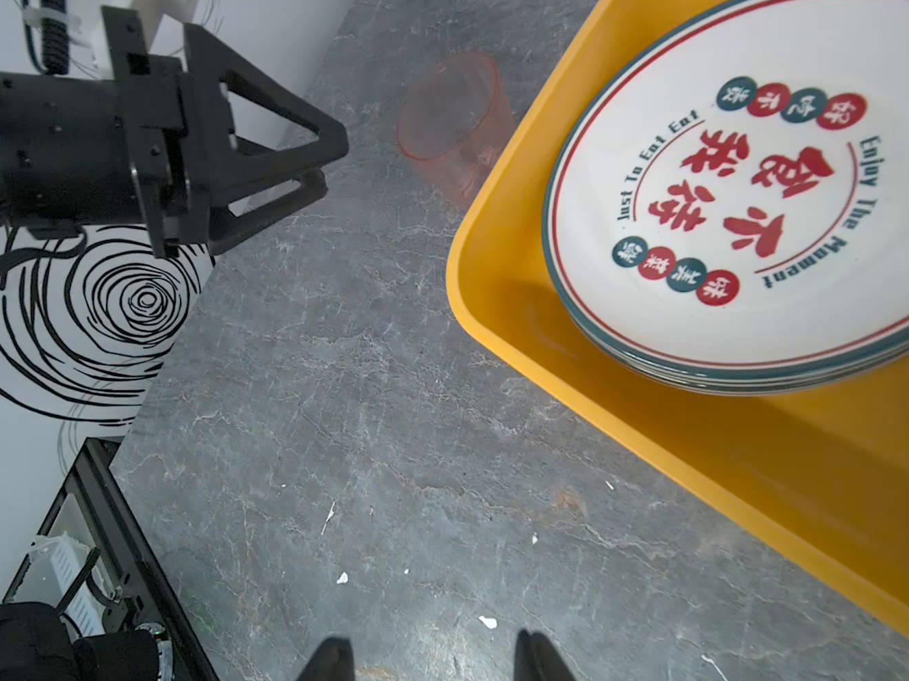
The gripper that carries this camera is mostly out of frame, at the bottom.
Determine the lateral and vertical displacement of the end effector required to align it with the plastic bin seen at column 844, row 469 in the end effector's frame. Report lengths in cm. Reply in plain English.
It's 18.9 cm right and 3.4 cm down.
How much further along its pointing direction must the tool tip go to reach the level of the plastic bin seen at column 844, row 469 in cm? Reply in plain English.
The plastic bin seen at column 844, row 469 is 10.6 cm ahead.
